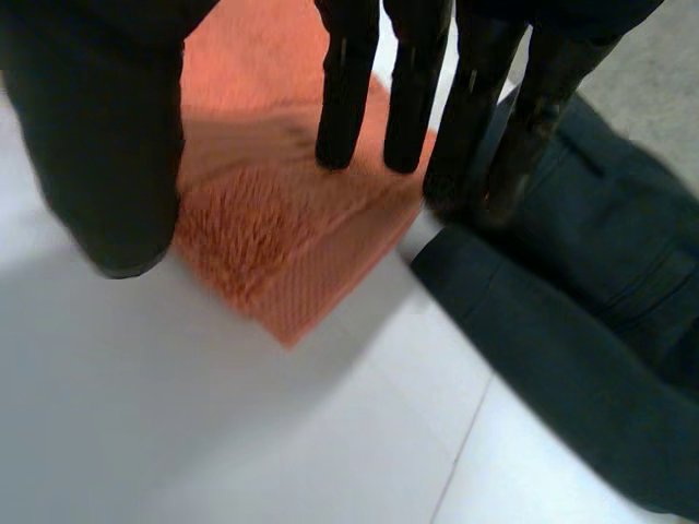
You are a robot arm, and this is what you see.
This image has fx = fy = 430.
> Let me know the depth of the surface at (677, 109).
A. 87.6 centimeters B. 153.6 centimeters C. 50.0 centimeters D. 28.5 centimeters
C
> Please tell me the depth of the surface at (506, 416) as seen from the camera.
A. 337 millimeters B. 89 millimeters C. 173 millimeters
C
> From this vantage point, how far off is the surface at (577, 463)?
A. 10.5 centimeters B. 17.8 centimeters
B
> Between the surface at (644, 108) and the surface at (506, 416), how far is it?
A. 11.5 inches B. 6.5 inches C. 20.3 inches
C
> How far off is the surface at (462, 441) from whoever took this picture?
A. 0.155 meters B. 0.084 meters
A
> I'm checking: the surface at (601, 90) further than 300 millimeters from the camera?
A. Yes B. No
A
